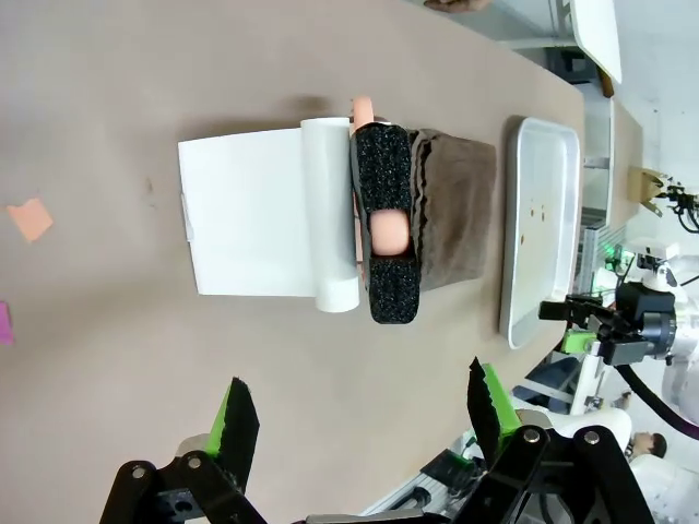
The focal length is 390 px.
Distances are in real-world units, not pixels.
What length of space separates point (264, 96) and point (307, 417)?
277mm

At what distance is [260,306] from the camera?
0.965 ft

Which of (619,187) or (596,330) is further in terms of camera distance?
(619,187)

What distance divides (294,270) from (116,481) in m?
0.17

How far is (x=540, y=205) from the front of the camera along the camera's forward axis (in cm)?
62.3

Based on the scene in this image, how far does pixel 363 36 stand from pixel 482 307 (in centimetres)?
39.0

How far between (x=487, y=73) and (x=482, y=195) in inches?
6.46

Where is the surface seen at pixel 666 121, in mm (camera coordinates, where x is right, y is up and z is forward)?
(2743, 1424, 2520)

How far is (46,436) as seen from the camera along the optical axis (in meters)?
0.19

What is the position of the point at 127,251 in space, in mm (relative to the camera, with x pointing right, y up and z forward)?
(-143, 19, 216)

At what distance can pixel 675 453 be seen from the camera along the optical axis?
271.5 centimetres

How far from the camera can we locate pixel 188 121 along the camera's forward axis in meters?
0.22

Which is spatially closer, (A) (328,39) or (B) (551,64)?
(A) (328,39)

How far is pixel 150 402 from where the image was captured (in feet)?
0.80

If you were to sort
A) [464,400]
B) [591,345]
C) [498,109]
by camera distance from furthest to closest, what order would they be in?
[464,400] > [498,109] > [591,345]

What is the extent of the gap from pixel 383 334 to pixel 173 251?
0.23m

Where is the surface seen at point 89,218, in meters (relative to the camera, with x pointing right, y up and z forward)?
(-0.159, 0.038, 0.195)

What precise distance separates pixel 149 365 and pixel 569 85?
0.86 m

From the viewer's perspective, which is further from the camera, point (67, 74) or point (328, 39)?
point (328, 39)

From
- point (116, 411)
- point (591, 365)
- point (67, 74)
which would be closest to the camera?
point (67, 74)

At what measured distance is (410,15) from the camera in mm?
331

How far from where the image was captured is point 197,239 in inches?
9.54

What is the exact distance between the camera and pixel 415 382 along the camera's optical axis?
1.519ft
